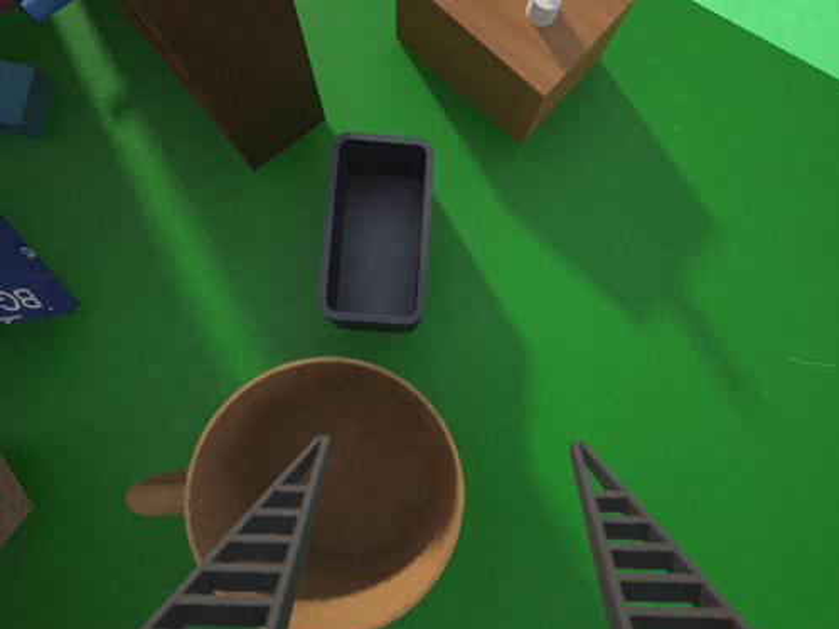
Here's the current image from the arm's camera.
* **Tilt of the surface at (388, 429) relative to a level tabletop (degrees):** 0
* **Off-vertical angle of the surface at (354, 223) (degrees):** 90
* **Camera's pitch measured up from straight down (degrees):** 8
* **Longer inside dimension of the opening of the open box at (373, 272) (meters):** 0.072
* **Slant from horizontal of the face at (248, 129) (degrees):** 90
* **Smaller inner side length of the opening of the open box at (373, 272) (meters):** 0.036
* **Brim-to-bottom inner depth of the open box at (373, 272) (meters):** 0.036
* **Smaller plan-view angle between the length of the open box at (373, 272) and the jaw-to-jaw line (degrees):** 87
